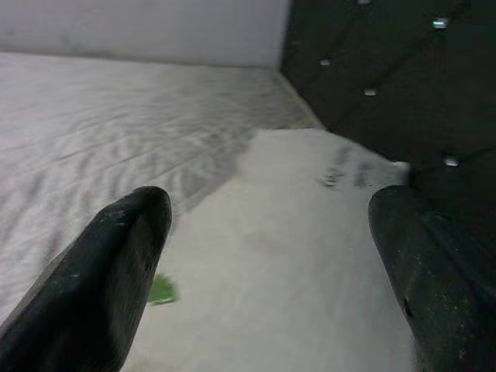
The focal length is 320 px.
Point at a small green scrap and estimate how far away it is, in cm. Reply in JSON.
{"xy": [161, 291], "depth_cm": 32.2}
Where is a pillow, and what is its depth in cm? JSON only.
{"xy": [294, 256], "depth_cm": 34.0}
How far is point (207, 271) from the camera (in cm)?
33.3
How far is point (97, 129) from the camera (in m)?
0.79
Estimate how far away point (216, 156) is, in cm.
76.7
